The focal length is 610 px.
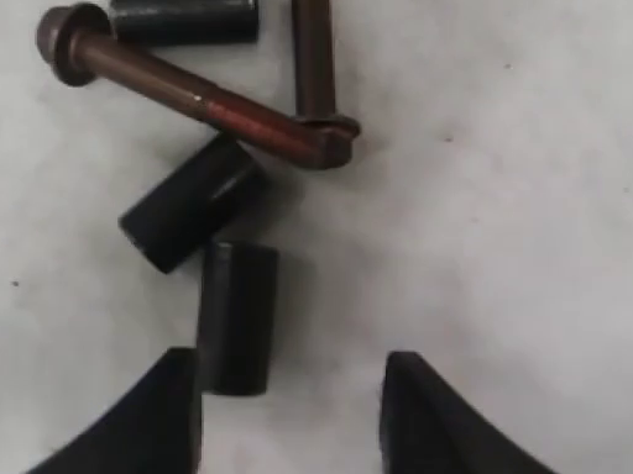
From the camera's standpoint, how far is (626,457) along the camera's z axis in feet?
0.498

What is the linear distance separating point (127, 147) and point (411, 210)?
0.243ft

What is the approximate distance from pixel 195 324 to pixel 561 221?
0.310 feet

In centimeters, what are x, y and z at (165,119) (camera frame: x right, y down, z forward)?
(-3.9, -3.0, 15.5)

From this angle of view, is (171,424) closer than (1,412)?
Yes

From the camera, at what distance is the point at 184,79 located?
0.462 ft

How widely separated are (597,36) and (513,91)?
2.5 cm

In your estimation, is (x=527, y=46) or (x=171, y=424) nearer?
(x=171, y=424)

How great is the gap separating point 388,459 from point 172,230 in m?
0.067

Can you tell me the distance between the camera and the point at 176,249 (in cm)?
13.8

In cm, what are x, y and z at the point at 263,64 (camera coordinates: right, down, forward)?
(-1.4, -4.4, 15.6)

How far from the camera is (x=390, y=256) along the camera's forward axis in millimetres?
154

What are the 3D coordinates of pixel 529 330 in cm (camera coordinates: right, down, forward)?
(5.2, 2.3, 15.3)

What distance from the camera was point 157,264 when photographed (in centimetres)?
13.8

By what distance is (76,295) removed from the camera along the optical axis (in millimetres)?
153

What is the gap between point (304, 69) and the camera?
0.149 m

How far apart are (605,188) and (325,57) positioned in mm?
76

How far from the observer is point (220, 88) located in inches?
5.54

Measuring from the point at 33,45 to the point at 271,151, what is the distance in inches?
2.84

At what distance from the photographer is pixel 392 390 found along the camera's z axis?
4.33 inches
